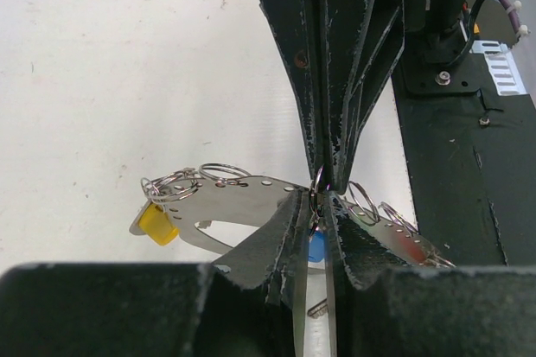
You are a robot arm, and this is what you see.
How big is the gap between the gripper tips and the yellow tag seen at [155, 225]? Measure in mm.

77

